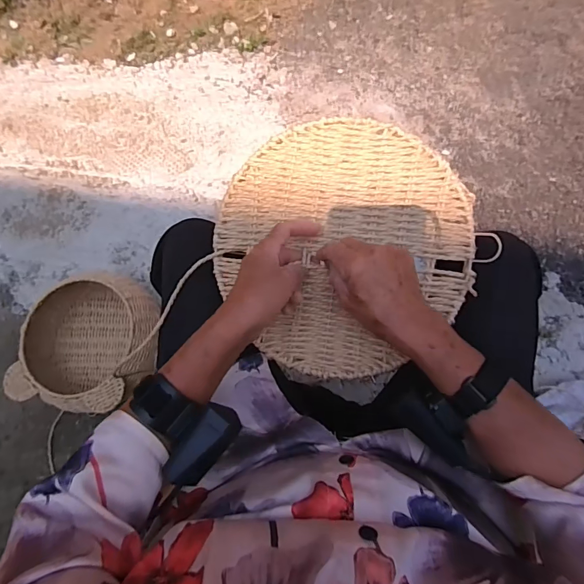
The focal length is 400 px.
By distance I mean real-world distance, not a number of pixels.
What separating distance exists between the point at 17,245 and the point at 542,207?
4.673 ft

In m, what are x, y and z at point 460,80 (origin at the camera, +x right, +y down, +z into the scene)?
(0.532, -0.668, 1.273)

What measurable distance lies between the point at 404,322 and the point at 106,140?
120.7 cm

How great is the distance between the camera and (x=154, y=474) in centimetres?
33.5

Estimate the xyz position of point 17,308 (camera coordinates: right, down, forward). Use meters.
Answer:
(-0.705, 0.044, 1.037)

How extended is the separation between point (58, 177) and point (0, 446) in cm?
74.3

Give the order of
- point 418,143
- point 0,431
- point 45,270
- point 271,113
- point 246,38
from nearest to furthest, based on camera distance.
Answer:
point 418,143 < point 0,431 < point 45,270 < point 271,113 < point 246,38

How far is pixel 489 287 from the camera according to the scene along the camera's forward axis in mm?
519

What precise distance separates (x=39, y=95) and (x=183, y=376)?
1424mm

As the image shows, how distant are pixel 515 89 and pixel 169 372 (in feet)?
4.584

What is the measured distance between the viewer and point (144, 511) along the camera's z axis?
1.106 feet

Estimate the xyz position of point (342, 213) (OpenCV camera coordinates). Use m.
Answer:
(0.056, -0.087, 0.446)

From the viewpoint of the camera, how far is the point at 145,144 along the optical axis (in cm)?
122.2

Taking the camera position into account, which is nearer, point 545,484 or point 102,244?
point 545,484

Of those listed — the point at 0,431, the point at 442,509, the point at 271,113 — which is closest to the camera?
the point at 442,509

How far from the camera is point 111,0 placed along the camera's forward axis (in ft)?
4.980

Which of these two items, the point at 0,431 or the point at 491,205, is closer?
the point at 0,431

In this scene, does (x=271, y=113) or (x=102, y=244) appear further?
(x=271, y=113)

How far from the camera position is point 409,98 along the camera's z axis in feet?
4.106

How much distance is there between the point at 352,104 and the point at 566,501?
1.197 metres

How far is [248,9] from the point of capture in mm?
1442

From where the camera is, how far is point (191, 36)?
1.405m

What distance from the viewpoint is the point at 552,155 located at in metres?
1.143
